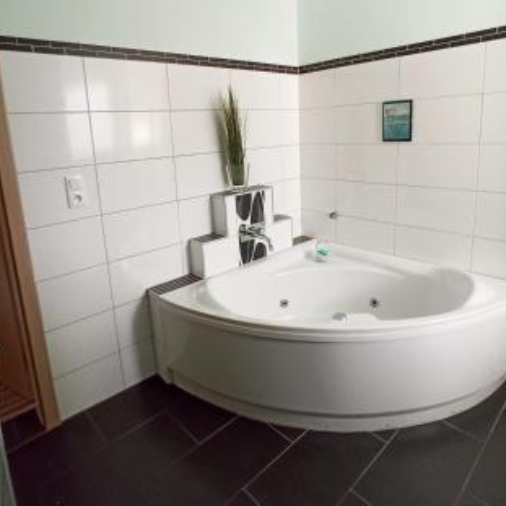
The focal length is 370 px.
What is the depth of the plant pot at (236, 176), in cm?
230.9
